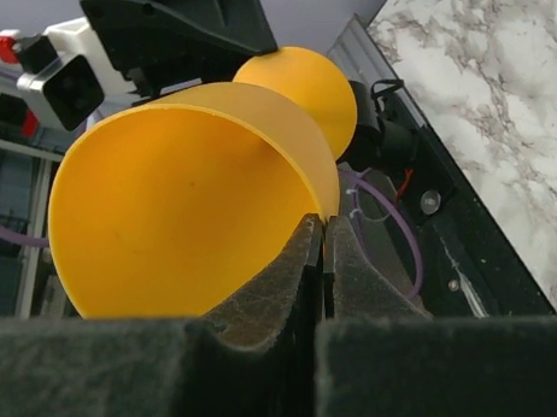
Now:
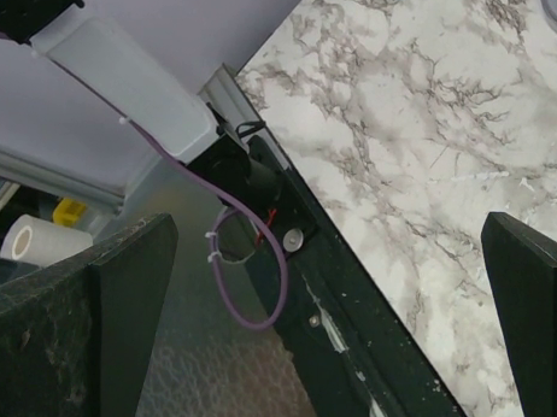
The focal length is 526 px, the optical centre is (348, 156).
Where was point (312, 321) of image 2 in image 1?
[451, 285]
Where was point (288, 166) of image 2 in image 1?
[424, 124]
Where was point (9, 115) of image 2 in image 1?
hidden
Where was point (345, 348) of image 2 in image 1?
[485, 315]
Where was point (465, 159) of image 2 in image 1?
out of view
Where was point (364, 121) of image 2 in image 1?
[503, 75]
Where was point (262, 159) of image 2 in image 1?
[396, 118]
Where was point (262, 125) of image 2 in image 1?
[400, 84]
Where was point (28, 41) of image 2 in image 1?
moved
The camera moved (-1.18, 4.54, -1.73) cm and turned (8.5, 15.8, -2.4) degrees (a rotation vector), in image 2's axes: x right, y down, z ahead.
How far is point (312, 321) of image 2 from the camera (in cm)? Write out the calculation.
In image 1: (451, 285)
Lens distortion: small
Corrected for the turn = (451, 285) rotated by (-8.5, -15.8, 2.4) degrees = (298, 371)
Disparity in y = 371 - 321 = 50 px
Pixels from centre = 371 - 156 = 215 px
Depth = (focal length * move down - pixels from centre * move ahead) / disparity = (526 * 4.54 - 215 * (-1.73)) / 50 = (2388.04 - (-371.95)) / 50 = 2759.99 / 50 = 55.2 cm
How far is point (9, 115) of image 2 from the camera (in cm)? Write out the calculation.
In image 1: hidden, so can't triangulate
Depth ~ 74.4 cm
